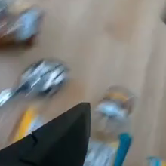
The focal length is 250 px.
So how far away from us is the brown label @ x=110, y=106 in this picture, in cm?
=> About 29.0 cm from the camera.
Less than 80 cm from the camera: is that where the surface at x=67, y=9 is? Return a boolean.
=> True
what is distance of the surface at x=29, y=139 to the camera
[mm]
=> 75 mm or so.
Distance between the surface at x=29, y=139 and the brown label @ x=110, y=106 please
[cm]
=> They're about 22.0 cm apart.
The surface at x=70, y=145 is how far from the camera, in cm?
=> The depth is 8.2 cm.
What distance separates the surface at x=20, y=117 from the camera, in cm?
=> The camera is 27.5 cm from the surface at x=20, y=117.
